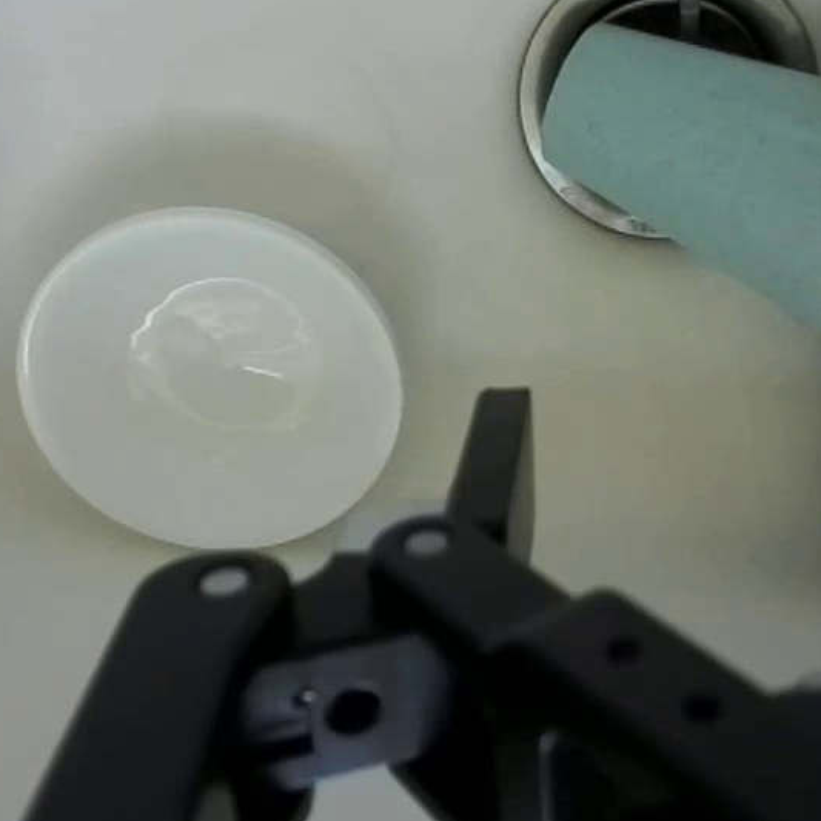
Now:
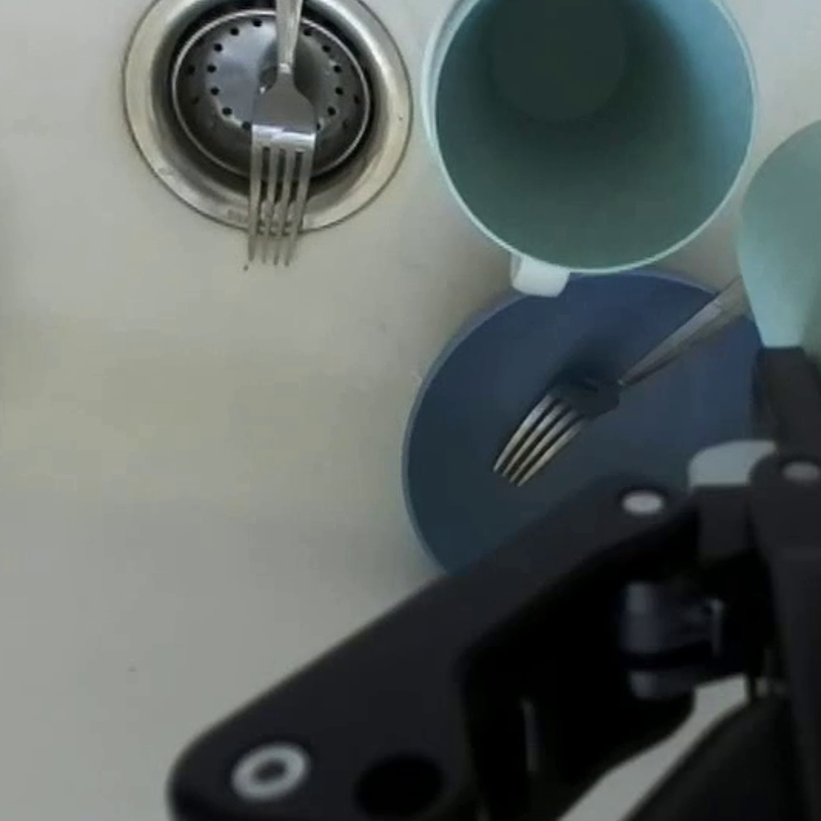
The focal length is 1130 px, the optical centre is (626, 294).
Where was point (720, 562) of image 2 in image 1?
on the gripper
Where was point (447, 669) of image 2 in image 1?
on the gripper
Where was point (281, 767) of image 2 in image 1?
on the gripper
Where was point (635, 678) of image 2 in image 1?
on the gripper
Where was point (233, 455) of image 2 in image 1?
[660, 470]
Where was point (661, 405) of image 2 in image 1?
out of view
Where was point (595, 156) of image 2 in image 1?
out of view
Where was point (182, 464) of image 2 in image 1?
[611, 484]
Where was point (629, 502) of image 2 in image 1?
on the gripper
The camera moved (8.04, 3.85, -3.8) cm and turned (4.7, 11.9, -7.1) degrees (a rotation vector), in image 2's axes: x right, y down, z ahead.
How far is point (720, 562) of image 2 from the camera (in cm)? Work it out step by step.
In image 1: it moves with the camera, so can't triangulate
Depth ≈ 12.1 cm
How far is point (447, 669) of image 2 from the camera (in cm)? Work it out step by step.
In image 1: it moves with the camera, so can't triangulate
Depth ≈ 9.5 cm
